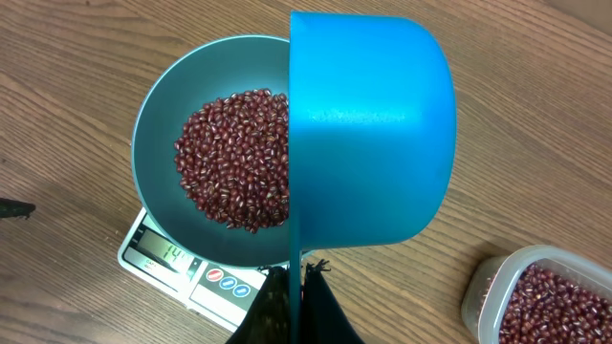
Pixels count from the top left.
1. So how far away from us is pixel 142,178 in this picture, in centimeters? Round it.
Its depth is about 21 centimeters.
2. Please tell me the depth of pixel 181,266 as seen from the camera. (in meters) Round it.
I'd estimate 0.28 meters.
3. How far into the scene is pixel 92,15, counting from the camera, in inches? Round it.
Close to 13 inches.
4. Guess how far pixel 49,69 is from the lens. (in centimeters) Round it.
About 32 centimeters.
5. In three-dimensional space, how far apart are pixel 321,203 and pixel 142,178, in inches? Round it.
It comes to 7 inches.
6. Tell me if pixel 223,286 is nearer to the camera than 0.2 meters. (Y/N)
N.
